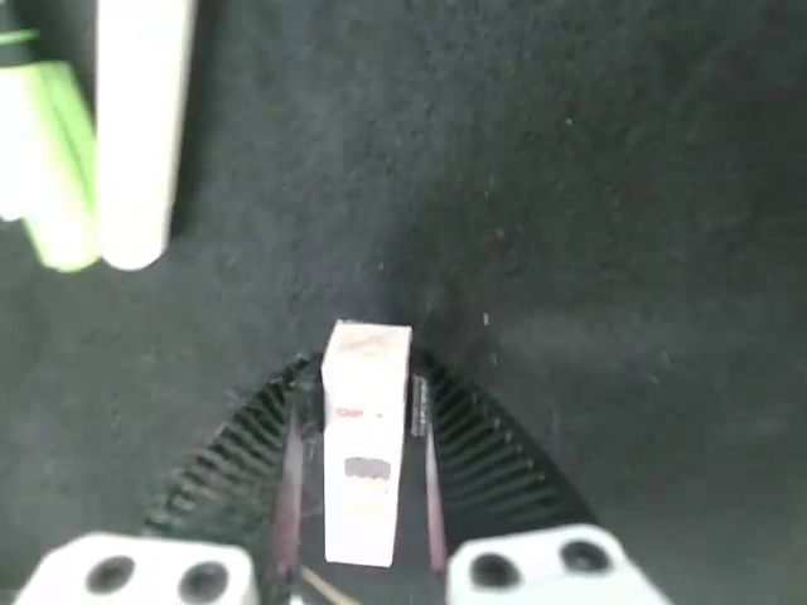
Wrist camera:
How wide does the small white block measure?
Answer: 17 mm
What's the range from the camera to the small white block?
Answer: 127 mm
